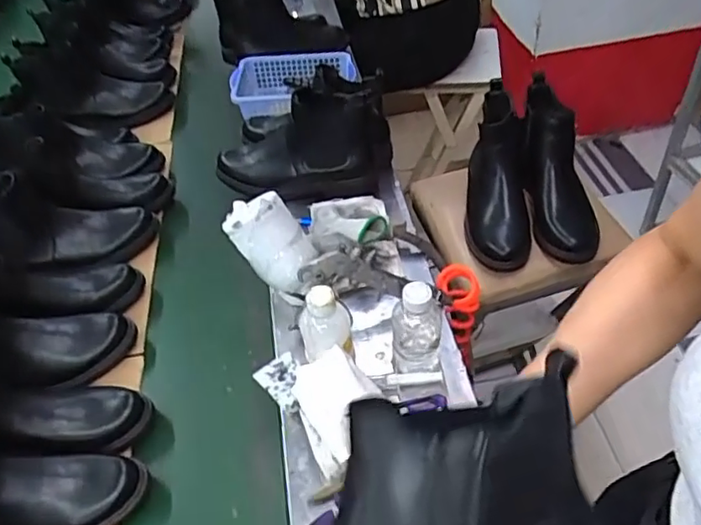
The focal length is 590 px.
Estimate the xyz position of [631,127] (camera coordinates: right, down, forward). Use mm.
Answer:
(1119, -539, 2294)

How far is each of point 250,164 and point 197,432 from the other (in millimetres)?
453

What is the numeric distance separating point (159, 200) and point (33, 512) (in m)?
0.54

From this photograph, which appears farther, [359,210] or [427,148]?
[427,148]

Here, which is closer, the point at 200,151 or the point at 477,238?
the point at 477,238

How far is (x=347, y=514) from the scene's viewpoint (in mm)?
300

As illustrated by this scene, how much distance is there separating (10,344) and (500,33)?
153.3cm

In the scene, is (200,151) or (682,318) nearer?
(682,318)

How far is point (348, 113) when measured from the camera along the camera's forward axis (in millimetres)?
890

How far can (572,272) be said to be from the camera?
899 millimetres

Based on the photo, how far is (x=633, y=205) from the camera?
6.770 ft

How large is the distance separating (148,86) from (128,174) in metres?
0.33

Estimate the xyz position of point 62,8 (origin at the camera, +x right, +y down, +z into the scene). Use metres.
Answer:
(-0.637, -0.563, 1.320)

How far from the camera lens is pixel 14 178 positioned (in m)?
0.88

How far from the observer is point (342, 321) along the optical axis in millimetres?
674

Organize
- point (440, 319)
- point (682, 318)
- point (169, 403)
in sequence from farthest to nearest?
point (169, 403) > point (440, 319) > point (682, 318)

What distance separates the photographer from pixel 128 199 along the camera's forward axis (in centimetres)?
99.7

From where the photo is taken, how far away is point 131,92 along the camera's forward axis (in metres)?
1.26

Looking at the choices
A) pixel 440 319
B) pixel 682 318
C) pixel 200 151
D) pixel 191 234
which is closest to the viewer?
pixel 682 318

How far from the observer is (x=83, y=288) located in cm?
85.1

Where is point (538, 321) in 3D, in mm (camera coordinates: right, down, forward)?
(414, 130, 1275)

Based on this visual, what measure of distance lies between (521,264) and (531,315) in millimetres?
439

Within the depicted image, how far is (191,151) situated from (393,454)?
103.3cm
